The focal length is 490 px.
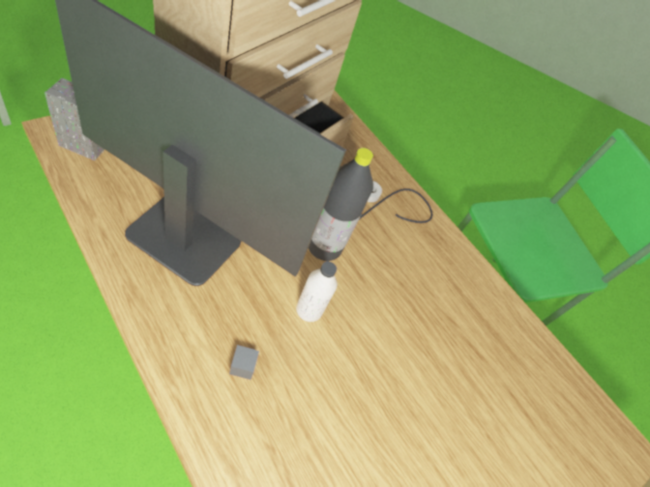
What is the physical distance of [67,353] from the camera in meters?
1.720

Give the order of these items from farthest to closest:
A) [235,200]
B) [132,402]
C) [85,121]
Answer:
[132,402], [85,121], [235,200]

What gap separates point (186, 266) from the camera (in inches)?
41.32

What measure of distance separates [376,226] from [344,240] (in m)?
0.181

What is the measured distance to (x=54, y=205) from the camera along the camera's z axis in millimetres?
2046

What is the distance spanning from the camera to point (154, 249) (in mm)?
1053

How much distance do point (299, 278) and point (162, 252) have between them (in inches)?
12.13

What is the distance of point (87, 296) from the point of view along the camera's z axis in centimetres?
185.8

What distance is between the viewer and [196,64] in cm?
71.9

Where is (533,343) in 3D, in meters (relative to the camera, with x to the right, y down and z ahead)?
(0.479, 0.231, 1.173)

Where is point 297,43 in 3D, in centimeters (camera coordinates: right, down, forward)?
(-5.6, -40.1, 99.0)

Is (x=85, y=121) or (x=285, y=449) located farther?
(x=85, y=121)

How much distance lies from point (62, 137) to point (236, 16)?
1.953 feet

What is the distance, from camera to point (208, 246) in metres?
1.091

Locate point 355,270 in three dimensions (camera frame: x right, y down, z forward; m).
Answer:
(0.071, 0.063, 1.167)

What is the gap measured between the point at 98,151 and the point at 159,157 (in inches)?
12.86

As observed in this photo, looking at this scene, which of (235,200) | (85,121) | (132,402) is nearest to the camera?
(235,200)

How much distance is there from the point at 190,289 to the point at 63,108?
0.490 meters

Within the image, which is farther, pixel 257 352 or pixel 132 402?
pixel 132 402

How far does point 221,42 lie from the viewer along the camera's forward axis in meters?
0.824

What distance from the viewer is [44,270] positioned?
1.873m

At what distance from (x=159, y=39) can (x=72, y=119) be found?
1.527ft
